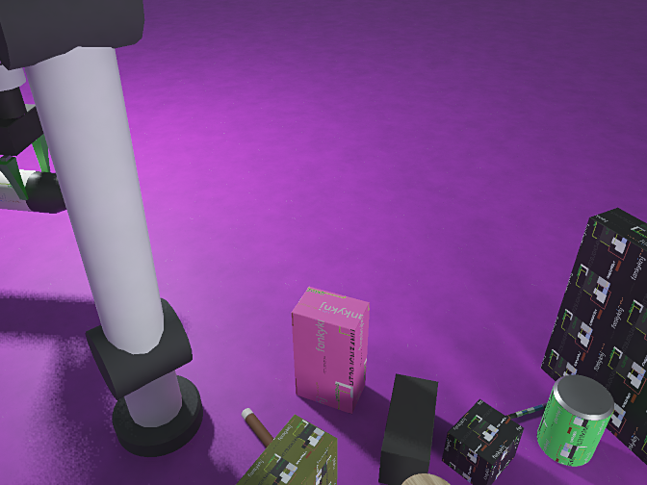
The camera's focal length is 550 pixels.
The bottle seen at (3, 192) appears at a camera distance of 38 in.
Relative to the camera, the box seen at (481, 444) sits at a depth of 29 in.
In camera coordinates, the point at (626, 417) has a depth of 31 in.
